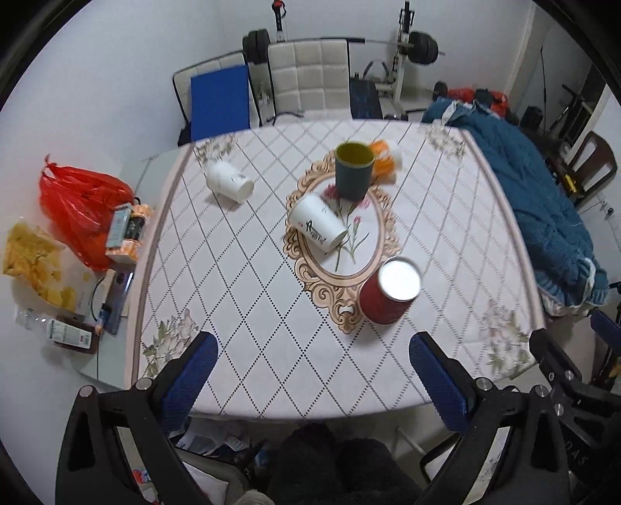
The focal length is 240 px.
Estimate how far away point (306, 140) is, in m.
0.544
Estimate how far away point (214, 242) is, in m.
0.442
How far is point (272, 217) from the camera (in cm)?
45.5
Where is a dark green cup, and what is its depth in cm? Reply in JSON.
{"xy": [354, 158], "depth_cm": 40.3}
